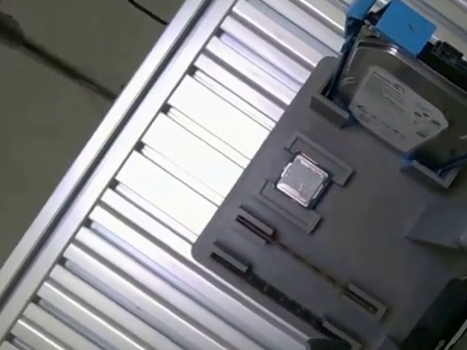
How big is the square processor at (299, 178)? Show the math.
True size ≈ 3.6 cm
Opposite edges: (284, 168), (321, 193)
Size in the image = sqrt((321 - 284)^2 + (193 - 168)^2) = 45 px
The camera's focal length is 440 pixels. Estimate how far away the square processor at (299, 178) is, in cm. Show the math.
Depth = focal length * true size / size in the image = 440 * 3.6 / 45 = 35.2 cm
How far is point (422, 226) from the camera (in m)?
0.347
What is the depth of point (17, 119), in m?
1.107
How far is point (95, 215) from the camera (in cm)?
37.6
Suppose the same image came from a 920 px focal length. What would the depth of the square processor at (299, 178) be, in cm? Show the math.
Depth = focal length * true size / size in the image = 920 * 3.6 / 45 = 73.6 cm
